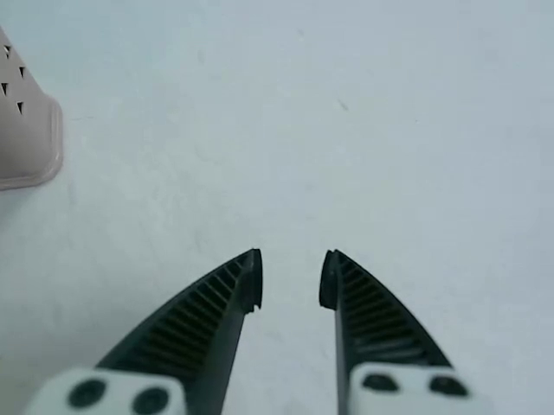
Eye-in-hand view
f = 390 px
lens-to-pixel (x=314, y=251) distance (millimeters): 246
pixel (x=275, y=91) range from camera (millimeters): 292
distance from camera to pixel (x=94, y=105) (millimeters): 280
